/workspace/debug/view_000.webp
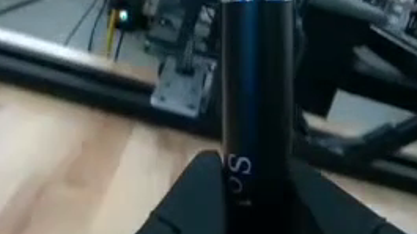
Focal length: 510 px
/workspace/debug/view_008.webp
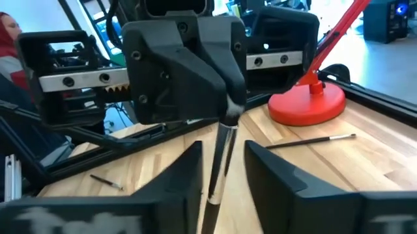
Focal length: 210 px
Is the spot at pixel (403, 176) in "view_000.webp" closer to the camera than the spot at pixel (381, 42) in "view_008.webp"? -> yes
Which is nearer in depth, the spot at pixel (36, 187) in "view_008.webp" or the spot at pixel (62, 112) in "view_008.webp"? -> the spot at pixel (62, 112) in "view_008.webp"
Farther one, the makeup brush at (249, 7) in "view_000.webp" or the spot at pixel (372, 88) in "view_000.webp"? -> the spot at pixel (372, 88) in "view_000.webp"
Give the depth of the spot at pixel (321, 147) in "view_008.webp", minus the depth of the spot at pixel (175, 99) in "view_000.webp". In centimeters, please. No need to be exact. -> -20 cm
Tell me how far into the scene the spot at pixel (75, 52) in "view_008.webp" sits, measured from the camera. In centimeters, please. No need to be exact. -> 13 cm
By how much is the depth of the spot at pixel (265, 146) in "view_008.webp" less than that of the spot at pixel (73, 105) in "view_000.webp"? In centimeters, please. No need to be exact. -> 12 cm
